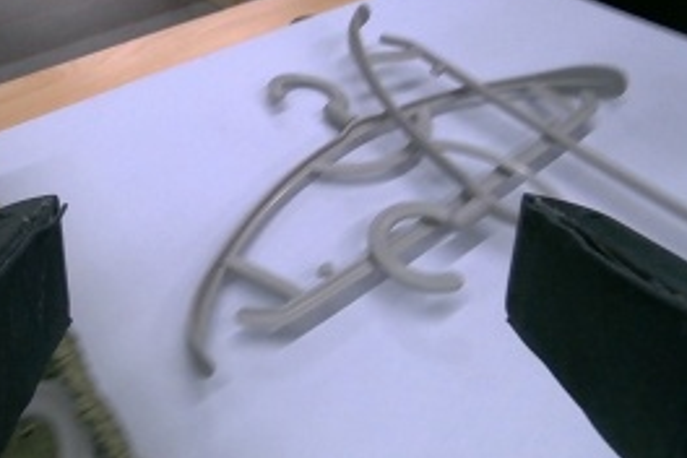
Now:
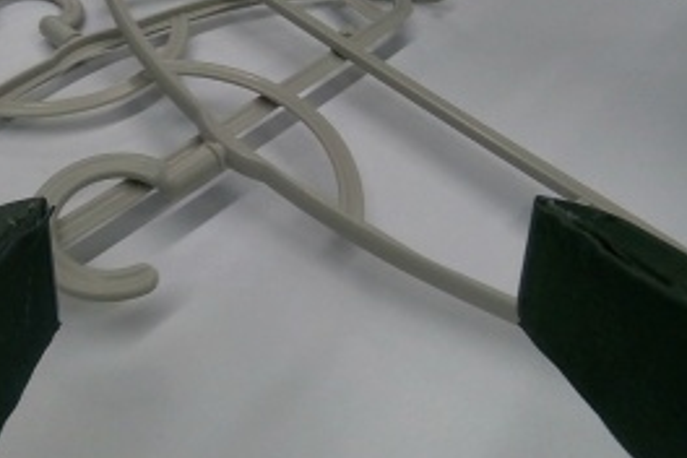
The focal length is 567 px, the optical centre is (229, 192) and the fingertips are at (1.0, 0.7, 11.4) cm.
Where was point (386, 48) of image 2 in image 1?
[576, 133]
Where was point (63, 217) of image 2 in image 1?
[389, 238]
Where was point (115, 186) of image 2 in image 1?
[415, 222]
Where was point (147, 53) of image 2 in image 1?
[416, 132]
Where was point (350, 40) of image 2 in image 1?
[553, 127]
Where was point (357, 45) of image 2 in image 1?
[558, 130]
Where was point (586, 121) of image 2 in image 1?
out of view
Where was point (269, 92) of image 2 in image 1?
[503, 163]
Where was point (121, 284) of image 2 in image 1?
[442, 282]
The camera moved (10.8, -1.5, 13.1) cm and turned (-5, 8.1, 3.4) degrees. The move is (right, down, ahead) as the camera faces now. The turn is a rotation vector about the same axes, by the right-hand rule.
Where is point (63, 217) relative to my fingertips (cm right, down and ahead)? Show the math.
In image 1: (389, 238)
Lens distortion: small
With the camera's turn undone = (389, 238) rotated by (5, -8.1, -3.4) degrees = (306, 181)
Parallax in x = 306 - 63 = 243 px
Pixels from centre = 306 - 229 = 77 px
Depth = (focal length × move right - pixels from centre × move ahead) / parallax = (567 × 10.8 - 77 × 13.1) / 243 = (6123.6 - 1008.7) / 243 = 5114.9 / 243 = 21.0 cm
Right of the camera = (x - centre x) × depth / focal length = (63 - 229) × 21.0 / 567 = -6.1 cm
Down from the camera = (y - centre y) × depth / focal length = (217 - 192) × 21.0 / 567 = 0.9 cm
Offset = (right, down, depth) - fingertips = (-6.1, 0.9, 21.0) - (1.0, 0.7, 11.4) = (-7.1, 0.2, 9.6) cm
Would closing now pinch that exact spot? no
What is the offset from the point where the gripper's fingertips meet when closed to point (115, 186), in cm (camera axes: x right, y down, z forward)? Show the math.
In image 1: (415, 222)
Lens distortion: small
With the camera's turn undone = (415, 222) rotated by (5, -8.1, -3.4) degrees = (330, 164)
Parallax in x = 330 - 115 = 215 px
Pixels from centre = 330 - 229 = 101 px
Depth = (focal length × move right - pixels from centre × move ahead) / parallax = (567 × 10.8 - 101 × 13.1) / 215 = (6123.6 - 1323.1) / 215 = 4800.5 / 215 = 22.3 cm
Right of the camera = (x - centre x) × depth / focal length = (115 - 229) × 22.3 / 567 = -4.5 cm
Down from the camera = (y - centre y) × depth / focal length = (186 - 192) × 22.3 / 567 = -0.2 cm
Offset = (right, down, depth) - fingertips = (-4.5, -0.2, 22.3) - (1.0, 0.7, 11.4) = (-5.5, -0.9, 10.9) cm
Would closing now pinch that exact spot? no
